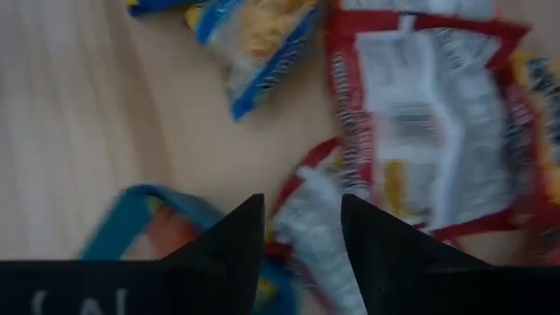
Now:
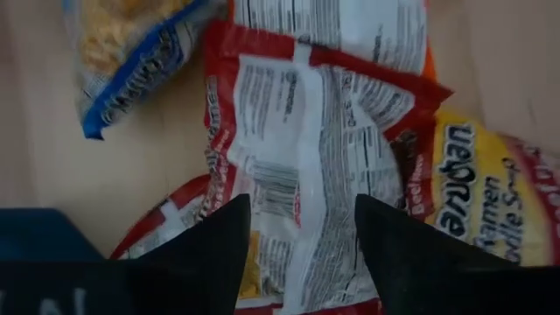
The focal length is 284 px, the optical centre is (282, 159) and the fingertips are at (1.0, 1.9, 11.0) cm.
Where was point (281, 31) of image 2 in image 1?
[385, 10]
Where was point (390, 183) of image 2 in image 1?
[498, 103]
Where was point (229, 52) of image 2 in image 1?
[347, 32]
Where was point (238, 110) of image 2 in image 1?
[366, 72]
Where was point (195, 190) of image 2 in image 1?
[323, 152]
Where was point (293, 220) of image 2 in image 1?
[432, 142]
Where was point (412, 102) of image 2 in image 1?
[498, 42]
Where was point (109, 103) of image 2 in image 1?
[260, 85]
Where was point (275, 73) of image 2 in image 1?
[385, 42]
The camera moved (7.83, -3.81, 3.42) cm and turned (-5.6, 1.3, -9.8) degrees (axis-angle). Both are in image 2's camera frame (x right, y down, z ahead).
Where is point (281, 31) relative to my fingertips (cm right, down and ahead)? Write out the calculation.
In image 1: (385, 10)
Lens distortion: small
Corrected for the turn = (385, 10) rotated by (5.6, -1.3, 9.8) degrees = (411, -5)
Shift in x = 411 - 281 = 130 px
Pixels from centre = 411 - 282 = 129 px
Depth = (focal length * move right - pixels from centre * move ahead) / shift = (284 * 7.83 - 129 * 3.42) / 130 = (2223.72 - 441.18) / 130 = 1782.54 / 130 = 13.7 cm
Right of the camera = (x - centre x) * depth / focal length = (281 - 282) * 13.7 / 284 = 0.0 cm
Down from the camera = (y - centre y) * depth / focal length = (31 - 159) * 13.7 / 284 = -6.2 cm
Offset = (right, down, depth) - fingertips = (0.0, -6.2, 13.7) - (1.0, 1.9, 11.0) = (-1.0, -8.1, 2.7) cm
Between the fingers? no
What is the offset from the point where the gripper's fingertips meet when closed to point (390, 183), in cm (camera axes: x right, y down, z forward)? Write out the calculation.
In image 1: (498, 103)
Lens distortion: small
Corrected for the turn = (498, 103) rotated by (5.6, -1.3, 9.8) degrees = (500, 112)
Shift in x = 500 - 390 = 110 px
Pixels from centre = 500 - 282 = 218 px
Depth = (focal length * move right - pixels from centre * move ahead) / shift = (284 * 7.83 - 218 * 3.42) / 110 = (2223.72 - 745.56) / 110 = 1478.16 / 110 = 13.4 cm
Right of the camera = (x - centre x) * depth / focal length = (390 - 282) * 13.4 / 284 = 5.1 cm
Down from the camera = (y - centre y) * depth / focal length = (183 - 159) * 13.4 / 284 = 1.1 cm
Offset = (right, down, depth) - fingertips = (5.1, 1.1, 13.4) - (1.0, 1.9, 11.0) = (4.1, -0.8, 2.4) cm
Between the fingers? no
